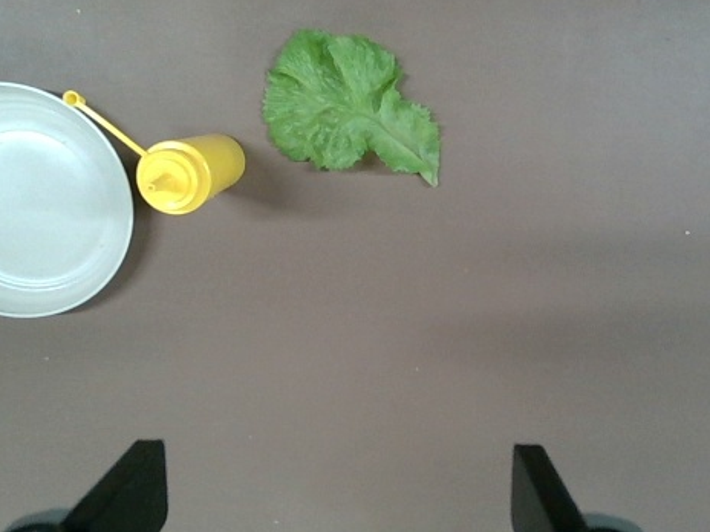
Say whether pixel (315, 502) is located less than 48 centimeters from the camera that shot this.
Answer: no
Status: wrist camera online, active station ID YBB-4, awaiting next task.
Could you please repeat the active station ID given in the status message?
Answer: It's YBB-4.
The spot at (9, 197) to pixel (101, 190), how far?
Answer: 8.1 centimeters
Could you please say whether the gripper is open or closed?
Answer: The gripper is open.
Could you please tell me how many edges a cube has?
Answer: Twelve edges.
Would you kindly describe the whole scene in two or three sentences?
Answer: A pale plate, partly out of view, sits at the left on a plain greyish-brown surface, with a yellow squeeze bottle lying beside it. A ruffled green lettuce leaf lies near the top, and two dark gripper fingers show at the bottom edge.
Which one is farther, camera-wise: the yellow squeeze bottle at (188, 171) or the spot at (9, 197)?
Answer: the spot at (9, 197)
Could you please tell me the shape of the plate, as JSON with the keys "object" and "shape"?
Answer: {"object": "plate", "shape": "round"}
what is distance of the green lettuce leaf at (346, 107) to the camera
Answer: 49.6 centimeters
